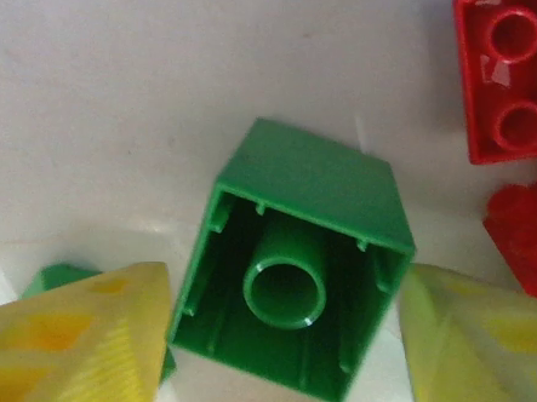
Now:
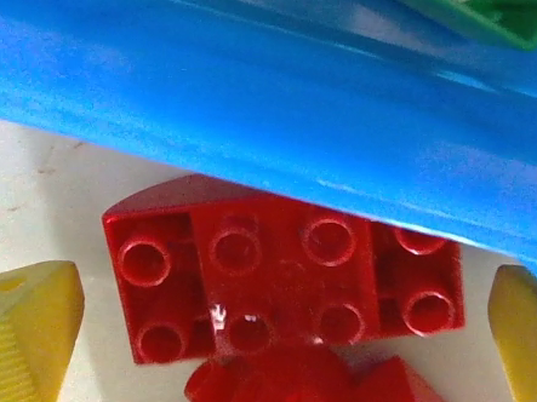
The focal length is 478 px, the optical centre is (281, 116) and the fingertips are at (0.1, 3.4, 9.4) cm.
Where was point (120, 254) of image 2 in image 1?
[488, 28]
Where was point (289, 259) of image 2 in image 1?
out of view
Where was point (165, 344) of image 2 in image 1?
[523, 129]
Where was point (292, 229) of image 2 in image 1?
out of view
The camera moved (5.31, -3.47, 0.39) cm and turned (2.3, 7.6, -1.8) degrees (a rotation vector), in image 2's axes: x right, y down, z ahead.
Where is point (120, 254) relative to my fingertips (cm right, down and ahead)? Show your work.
Match in image 1: (488, 28)
Lens distortion: small
Corrected for the turn = (488, 28) rotated by (-2.3, -7.6, 1.8) degrees = (418, 57)
Disparity in x = 418 - 120 = 298 px
Pixels from centre = 418 - 281 = 137 px
Depth = (focal length * move right - pixels from centre * move ahead) / disparity = (478 * 5.31 - 137 * 0.39) / 298 = (2538.18 - 53.43) / 298 = 2484.75 / 298 = 8.3 cm
Right of the camera = (x - centre x) * depth / focal length = (120 - 281) * 8.3 / 478 = -2.8 cm
Down from the camera = (y - centre y) * depth / focal length = (254 - 116) * 8.3 / 478 = 2.4 cm
From the fingertips = (right, down, depth) - fingertips = (-2.8, 2.4, 8.3) - (0.1, 3.4, 9.4) = (-2.9, -1.0, -1.1) cm
Between the fingers? maybe
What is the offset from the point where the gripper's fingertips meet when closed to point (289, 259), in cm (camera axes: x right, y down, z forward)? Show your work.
Match in image 1: out of view, so can't triangulate
Estimated depth: about 8.5 cm
Right of the camera = (x - centre x) * depth / focal length = (289 - 281) * 8.5 / 478 = 0.1 cm
Down from the camera = (y - centre y) * depth / focal length = (259 - 116) * 8.5 / 478 = 2.5 cm
From the fingertips = (right, down, depth) - fingertips = (0.1, 2.5, 8.5) - (0.1, 3.4, 9.4) = (0.0, -0.9, -0.9) cm
Between the fingers? maybe
